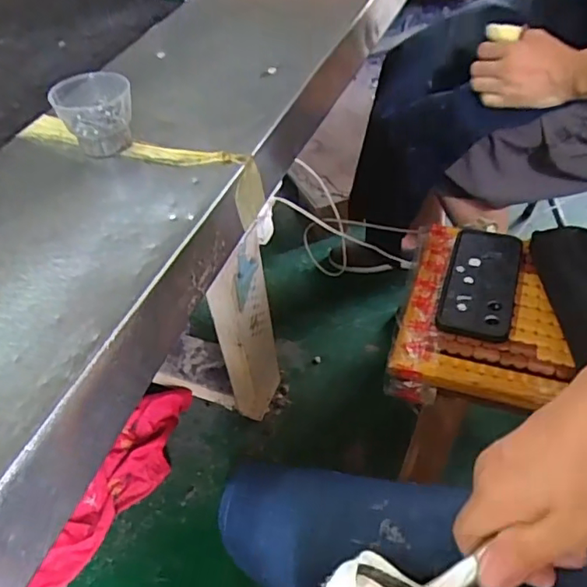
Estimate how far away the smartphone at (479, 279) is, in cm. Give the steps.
Edges: (488, 232), (470, 337)
Physical size parallel to the image plane ≈ 12.8 cm
Size in pixels = √((488 − 470)² + (337 − 232)²) = 107 px
Focal length ≈ 560 px
Distance = focal length × physical size ÷ size in pixels = 560 × 12.8 ÷ 107 = 67.0 cm
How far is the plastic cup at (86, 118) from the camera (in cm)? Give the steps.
Edges: (93, 72), (94, 157)
Physical size parallel to the image plane ≈ 7.4 cm
Size in pixels = √((94 − 93)² + (157 − 72)²) = 85 px
Distance = focal length × physical size ÷ size in pixels = 560 × 7.4 ÷ 85 = 48.8 cm
